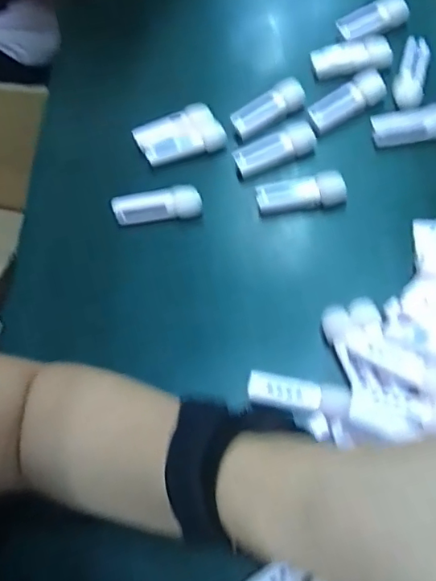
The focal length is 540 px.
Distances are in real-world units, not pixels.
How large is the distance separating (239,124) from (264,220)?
3.22 inches

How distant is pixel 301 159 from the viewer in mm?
415

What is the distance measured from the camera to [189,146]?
0.423m

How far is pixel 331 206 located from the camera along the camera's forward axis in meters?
0.395

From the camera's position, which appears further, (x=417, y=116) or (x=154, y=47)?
(x=154, y=47)

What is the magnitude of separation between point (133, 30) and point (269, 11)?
137mm

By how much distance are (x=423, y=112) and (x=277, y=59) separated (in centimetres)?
17.8

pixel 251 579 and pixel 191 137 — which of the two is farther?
pixel 191 137

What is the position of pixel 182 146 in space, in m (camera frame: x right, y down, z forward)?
(-0.027, -0.117, 0.423)

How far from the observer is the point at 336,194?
38.7cm

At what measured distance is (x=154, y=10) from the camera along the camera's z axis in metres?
0.523

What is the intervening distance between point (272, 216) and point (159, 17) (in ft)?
0.871

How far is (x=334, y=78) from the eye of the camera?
44.5 centimetres

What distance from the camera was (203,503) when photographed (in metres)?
0.189

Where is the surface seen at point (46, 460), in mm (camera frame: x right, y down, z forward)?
(-81, 79, 272)

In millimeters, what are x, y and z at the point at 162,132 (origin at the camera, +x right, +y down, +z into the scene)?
(-43, -129, 424)

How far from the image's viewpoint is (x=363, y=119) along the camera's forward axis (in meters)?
0.419

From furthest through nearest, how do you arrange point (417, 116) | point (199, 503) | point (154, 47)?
point (154, 47) > point (417, 116) > point (199, 503)

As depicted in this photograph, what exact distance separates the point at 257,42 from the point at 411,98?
0.182 m

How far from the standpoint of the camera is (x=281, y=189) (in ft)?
1.283

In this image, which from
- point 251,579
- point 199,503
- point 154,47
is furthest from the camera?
point 154,47

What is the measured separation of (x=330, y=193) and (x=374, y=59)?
5.35 inches
